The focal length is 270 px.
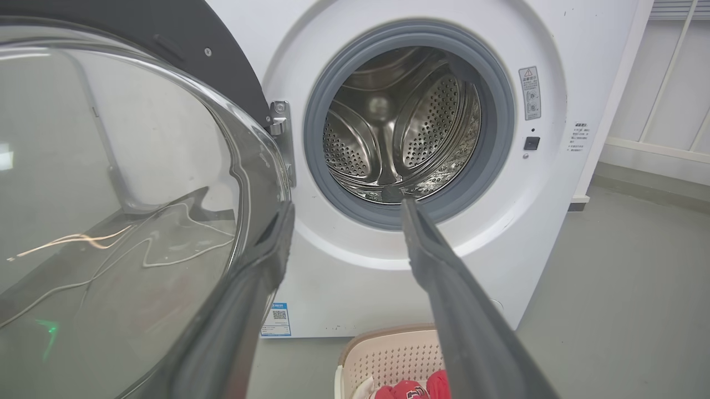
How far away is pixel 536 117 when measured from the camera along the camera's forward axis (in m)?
0.43

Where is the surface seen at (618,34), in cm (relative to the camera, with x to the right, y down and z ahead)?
(37.9, -22.4, 36.5)

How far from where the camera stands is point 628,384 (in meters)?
0.55

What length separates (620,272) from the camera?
2.782ft

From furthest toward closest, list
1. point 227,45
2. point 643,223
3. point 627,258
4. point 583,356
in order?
point 643,223 > point 627,258 > point 583,356 > point 227,45

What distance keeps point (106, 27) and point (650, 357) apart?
1.11m

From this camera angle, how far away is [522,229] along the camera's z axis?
0.51 meters

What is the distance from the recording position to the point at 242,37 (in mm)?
357

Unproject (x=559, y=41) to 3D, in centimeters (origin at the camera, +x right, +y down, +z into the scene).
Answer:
(28.9, -21.0, 37.0)

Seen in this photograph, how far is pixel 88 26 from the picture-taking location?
6.98 inches

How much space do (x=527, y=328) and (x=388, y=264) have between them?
17.71 inches

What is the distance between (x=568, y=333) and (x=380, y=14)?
846 millimetres

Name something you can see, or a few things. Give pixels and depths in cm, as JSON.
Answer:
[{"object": "washing machine", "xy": [344, 288], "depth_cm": 56.1}, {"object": "cream perforated laundry basket", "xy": [383, 349], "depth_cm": 52.4}]

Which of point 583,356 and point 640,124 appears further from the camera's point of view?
point 640,124

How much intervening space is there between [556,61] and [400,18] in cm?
23.7

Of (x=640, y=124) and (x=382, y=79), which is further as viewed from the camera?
(x=640, y=124)

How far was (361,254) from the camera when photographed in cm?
54.1

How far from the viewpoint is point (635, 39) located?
0.90 m
